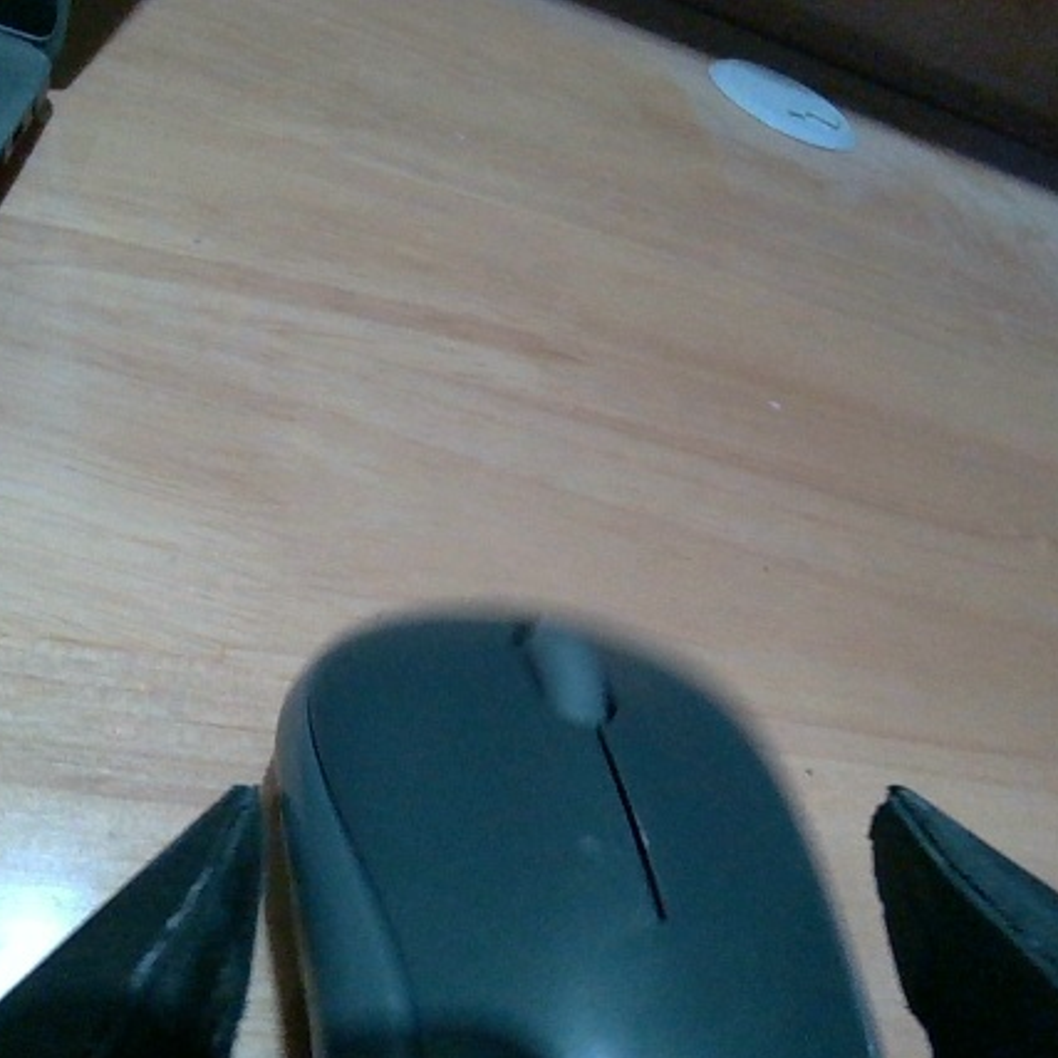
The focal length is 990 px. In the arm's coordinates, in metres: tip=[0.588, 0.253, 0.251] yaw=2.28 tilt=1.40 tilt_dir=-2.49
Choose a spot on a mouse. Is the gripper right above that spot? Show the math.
Mouse: at (556, 962)
Where the gripper would land: (556, 825)
Offset right in the image ≈ -0.002 m
Offset up in the image ≈ -0.016 m
Image right, in the arm's axes = (cos(yaw), sin(yaw)) = (cos(2.28), sin(2.28)) = (-0.651, 0.759)
Image up, in the arm's axes = (-sin(yaw), cos(yaw)) = (-0.759, -0.651)
Move = offset right × image right + offset up × image up = -0.002 × (-0.651, 0.759) + (-0.016) × (-0.759, -0.651) = (0.013, 0.009) m
Target = tip + move = (0.588, 0.253) + (0.013, 0.009) = (0.601, 0.262) m
Distance to move = √(0.013² + 0.009²) = 0.016 m
Lined up (within 0.02 m)? 0.016 < 0.02, so yes
